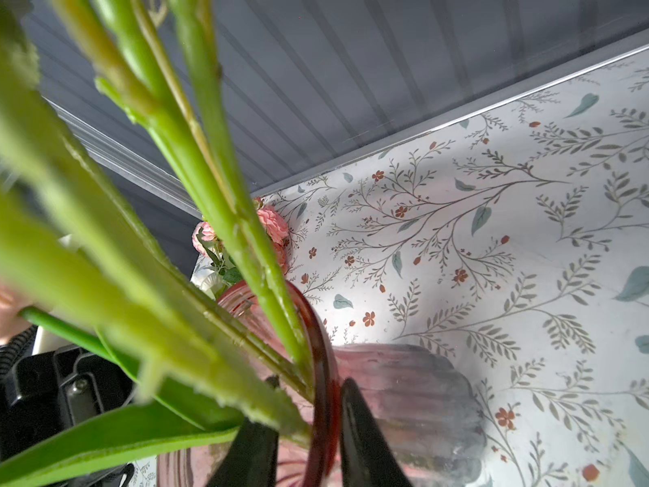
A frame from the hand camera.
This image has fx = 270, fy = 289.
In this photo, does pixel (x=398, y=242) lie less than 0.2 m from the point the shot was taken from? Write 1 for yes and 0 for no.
0
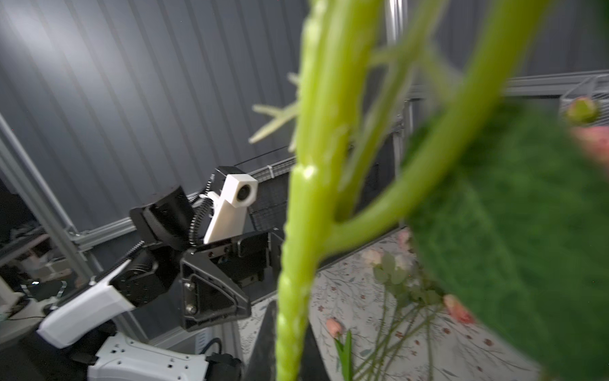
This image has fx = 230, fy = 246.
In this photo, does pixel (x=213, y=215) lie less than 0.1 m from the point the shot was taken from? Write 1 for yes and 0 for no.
0
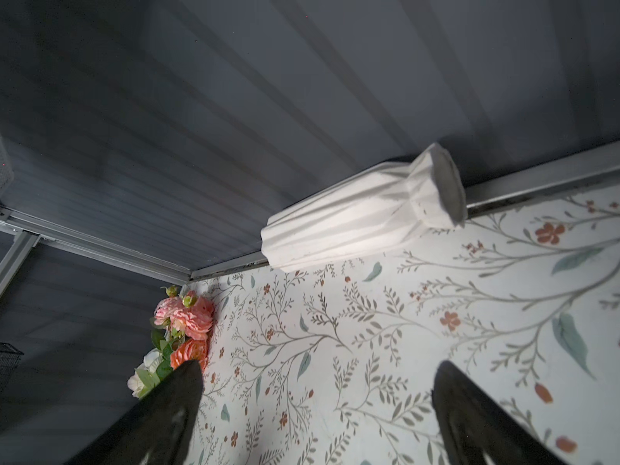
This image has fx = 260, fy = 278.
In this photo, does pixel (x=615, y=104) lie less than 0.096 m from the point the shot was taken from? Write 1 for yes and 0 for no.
0
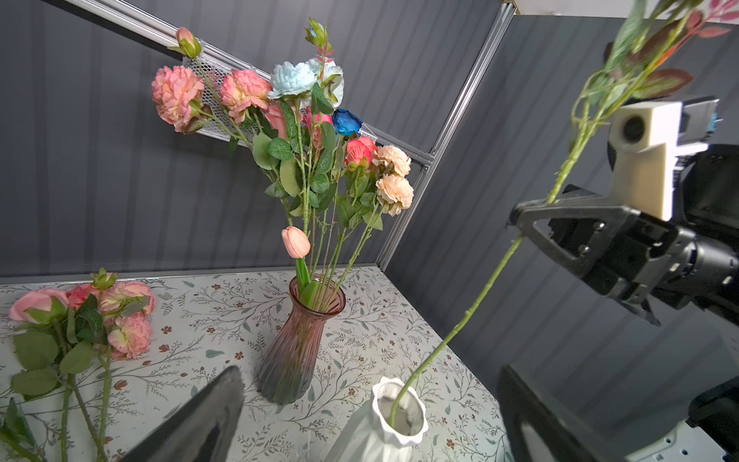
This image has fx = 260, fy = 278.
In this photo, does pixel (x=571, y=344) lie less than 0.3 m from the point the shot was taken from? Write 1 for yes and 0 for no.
0
